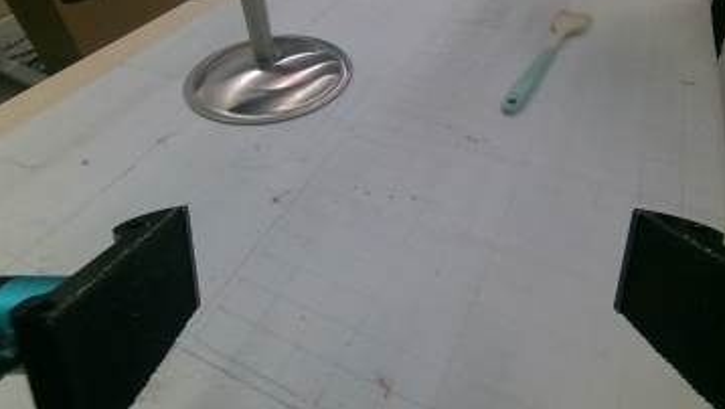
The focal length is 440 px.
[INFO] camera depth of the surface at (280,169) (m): 0.306
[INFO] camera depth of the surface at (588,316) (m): 0.219
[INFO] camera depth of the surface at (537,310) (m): 0.223
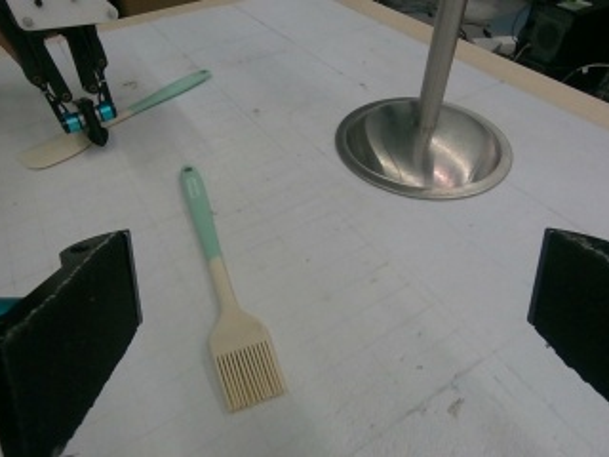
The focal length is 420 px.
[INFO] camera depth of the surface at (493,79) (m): 0.446
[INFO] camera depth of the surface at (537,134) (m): 0.371
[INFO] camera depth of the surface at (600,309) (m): 0.076
